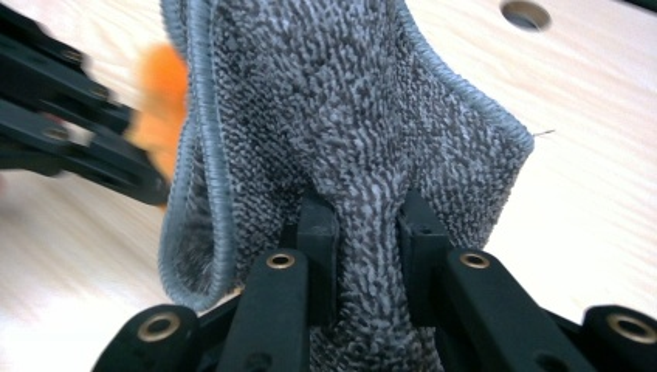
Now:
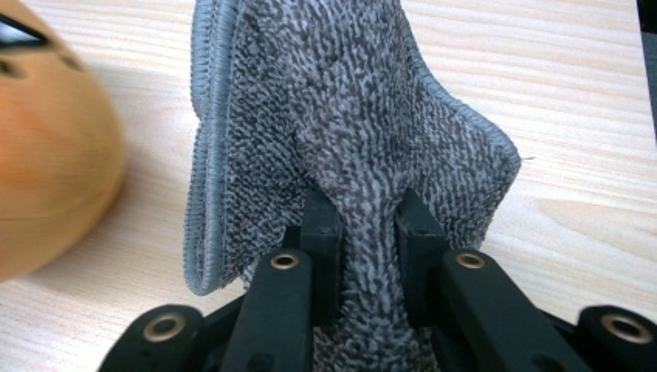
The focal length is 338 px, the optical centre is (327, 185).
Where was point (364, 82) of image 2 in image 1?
moved
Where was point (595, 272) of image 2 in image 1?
out of view
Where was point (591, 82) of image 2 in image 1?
out of view
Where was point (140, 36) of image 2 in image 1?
hidden
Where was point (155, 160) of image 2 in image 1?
hidden
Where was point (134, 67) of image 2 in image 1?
hidden
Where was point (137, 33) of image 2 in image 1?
hidden
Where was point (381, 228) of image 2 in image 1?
moved
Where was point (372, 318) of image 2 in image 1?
moved
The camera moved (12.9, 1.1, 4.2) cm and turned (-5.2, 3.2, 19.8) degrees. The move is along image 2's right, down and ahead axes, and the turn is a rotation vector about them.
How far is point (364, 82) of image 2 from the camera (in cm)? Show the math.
In image 1: it moved, so can't triangulate
Depth by eye ≈ 8.2 cm
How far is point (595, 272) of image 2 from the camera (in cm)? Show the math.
In image 1: out of view, so can't triangulate
Depth by eye ≈ 14.7 cm
